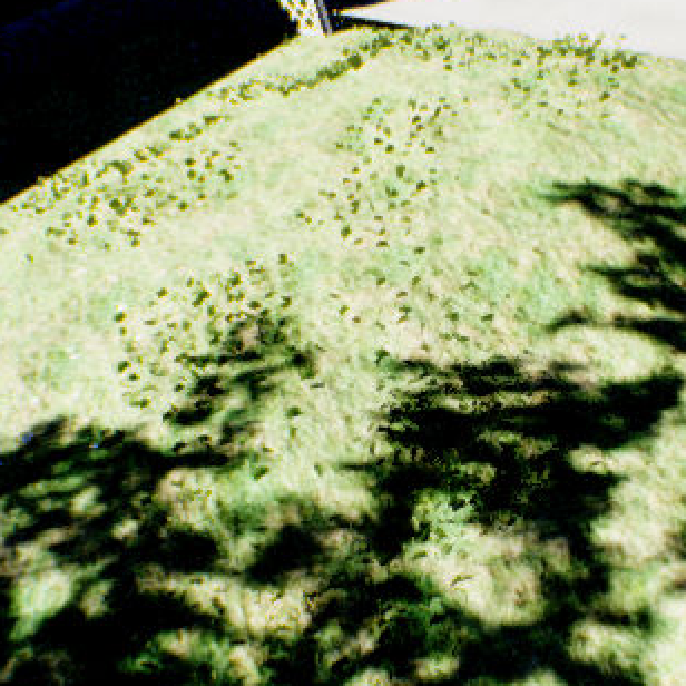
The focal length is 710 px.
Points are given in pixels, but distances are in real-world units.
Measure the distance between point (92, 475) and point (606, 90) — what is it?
6.80 m

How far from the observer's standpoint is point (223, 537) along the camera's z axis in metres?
4.96

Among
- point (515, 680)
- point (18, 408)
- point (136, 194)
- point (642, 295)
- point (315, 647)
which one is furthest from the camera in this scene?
point (136, 194)

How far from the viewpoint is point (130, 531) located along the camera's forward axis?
207 inches

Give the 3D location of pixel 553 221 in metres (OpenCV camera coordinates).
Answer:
(2.02, -1.15, 6.63)

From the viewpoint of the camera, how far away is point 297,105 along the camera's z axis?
9.81 meters

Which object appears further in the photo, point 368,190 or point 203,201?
point 203,201

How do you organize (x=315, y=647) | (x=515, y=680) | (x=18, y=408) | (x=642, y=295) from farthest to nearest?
1. (x=18, y=408)
2. (x=642, y=295)
3. (x=315, y=647)
4. (x=515, y=680)

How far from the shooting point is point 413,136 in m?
8.22

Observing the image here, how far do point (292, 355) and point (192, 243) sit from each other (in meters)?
2.33

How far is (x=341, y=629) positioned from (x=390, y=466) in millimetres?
1269

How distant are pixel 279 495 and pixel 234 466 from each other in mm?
416

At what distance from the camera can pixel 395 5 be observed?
40.2ft

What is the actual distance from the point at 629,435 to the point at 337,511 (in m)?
2.25

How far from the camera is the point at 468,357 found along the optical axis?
5.77 m

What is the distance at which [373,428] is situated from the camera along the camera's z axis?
5.54 meters

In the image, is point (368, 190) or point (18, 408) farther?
point (368, 190)

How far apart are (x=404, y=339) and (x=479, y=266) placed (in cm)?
109

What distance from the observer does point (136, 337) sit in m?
6.78

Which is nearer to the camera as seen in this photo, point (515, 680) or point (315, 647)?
point (515, 680)

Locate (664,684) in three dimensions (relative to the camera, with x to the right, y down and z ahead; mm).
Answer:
(1854, 1982, 3751)

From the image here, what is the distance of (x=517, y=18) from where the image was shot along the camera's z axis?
10902 millimetres

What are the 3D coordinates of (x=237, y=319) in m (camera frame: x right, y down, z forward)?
(-0.90, -0.19, 6.65)
